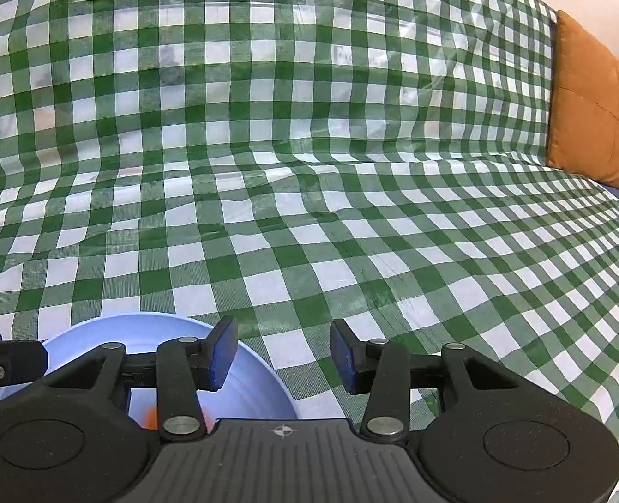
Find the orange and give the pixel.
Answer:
(150, 417)

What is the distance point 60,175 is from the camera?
1.203 feet

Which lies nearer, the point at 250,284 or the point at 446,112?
the point at 250,284

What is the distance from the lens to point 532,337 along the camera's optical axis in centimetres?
27.0

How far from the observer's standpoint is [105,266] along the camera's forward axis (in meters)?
0.273

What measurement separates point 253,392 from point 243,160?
0.324 meters

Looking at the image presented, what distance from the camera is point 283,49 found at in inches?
16.37

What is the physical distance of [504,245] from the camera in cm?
39.9

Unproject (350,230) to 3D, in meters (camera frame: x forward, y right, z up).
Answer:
(0.362, 0.043, 0.022)

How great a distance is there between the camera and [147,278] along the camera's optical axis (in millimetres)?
272

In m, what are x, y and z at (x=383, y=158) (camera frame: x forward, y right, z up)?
(0.529, 0.120, 0.147)

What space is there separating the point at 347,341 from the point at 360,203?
32.1 centimetres

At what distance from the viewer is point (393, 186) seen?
457 millimetres

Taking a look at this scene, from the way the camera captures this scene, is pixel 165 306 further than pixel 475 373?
Yes

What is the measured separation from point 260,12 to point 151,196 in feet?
0.948

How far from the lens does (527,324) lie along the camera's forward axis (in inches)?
11.12

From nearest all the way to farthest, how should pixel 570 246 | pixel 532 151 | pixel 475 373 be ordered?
pixel 475 373 → pixel 570 246 → pixel 532 151

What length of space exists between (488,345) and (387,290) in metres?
0.106
